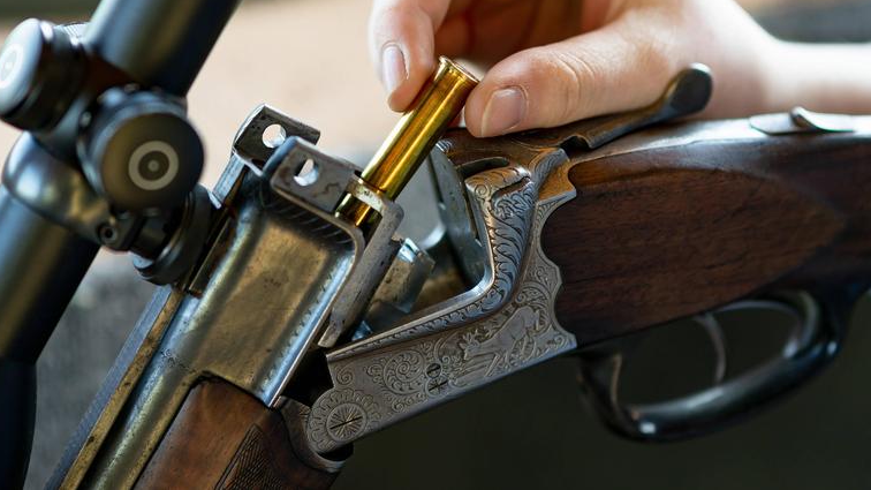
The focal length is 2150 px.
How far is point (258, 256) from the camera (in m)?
0.516
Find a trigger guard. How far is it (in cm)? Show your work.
Location: (724, 393)
Edges: (599, 419), (842, 336)
Span in the image = √((842 - 599)² + (419 - 336)²) = 257 px
Physical span ≈ 7.5 cm
Distance = focal length × physical span / span in the image = 2150 × 7.5 / 257 = 62.7 cm
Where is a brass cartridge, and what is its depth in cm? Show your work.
Location: (413, 137)
Edges: (349, 221), (463, 69)
Span in the image = √((463 - 349)² + (221 - 69)²) = 190 px
Physical span ≈ 4.8 cm
Distance = focal length × physical span / span in the image = 2150 × 4.8 / 190 = 54.3 cm
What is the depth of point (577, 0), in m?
0.651
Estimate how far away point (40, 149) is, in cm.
49.9
